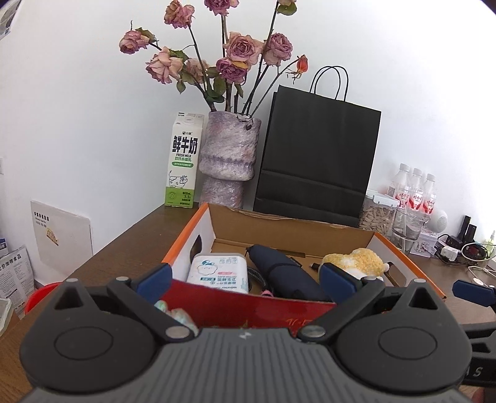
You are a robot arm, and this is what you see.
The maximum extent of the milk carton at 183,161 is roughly 0.232m.
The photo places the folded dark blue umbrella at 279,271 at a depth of 0.273m.
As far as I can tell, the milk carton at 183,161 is 0.526m from the camera.
